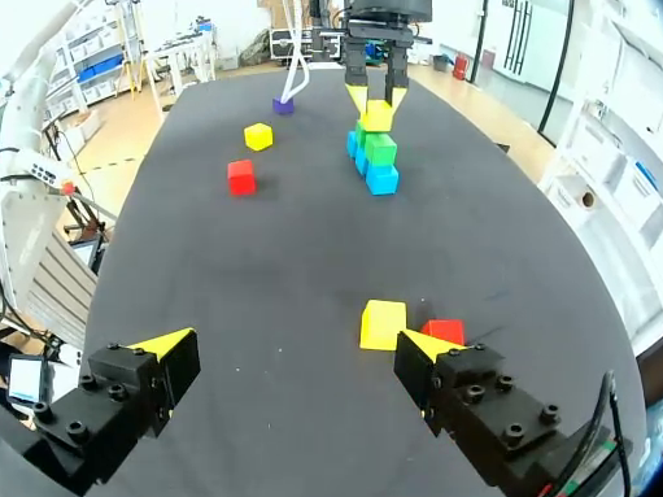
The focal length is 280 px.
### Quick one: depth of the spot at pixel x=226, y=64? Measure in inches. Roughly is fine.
Around 123 inches

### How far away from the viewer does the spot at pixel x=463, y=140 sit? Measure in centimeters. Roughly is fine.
Around 46 centimeters

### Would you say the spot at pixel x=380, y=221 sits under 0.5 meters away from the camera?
Yes

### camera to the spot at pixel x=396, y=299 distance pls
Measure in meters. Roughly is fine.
Around 0.24 meters

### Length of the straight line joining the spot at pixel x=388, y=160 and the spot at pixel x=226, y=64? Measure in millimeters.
Around 4121 millimeters

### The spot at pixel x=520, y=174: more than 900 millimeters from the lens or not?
No

